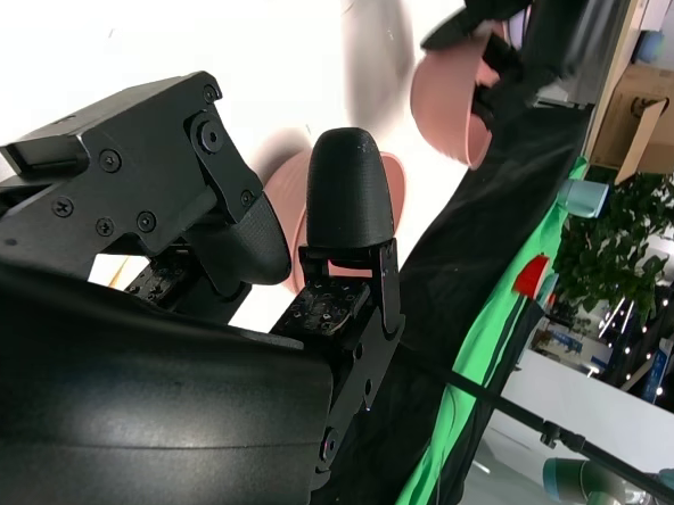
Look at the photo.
Need the farther of the lifted bowl @ (x=449, y=101) and pixel (x=623, y=203) from the camera. Tell me briefly.
Answer: Pixel (x=623, y=203), by depth.
If you measured from the camera, would pixel (x=179, y=15) or pixel (x=629, y=233) be closer? Tell me briefly.
Answer: Closer: pixel (x=179, y=15)
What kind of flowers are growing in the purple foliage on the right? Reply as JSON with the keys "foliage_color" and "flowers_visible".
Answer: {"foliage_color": "green, not purple", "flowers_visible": false}
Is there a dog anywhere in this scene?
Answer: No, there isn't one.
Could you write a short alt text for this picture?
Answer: A black robot gripper works over a white surface with pink dishware, while another gripper holds a pink piece nearby.
I want to know how far pixel (x=655, y=362) is from the camera. A rough figure will do. Tell me briefly.
Answer: Maybe 4.0 meters.
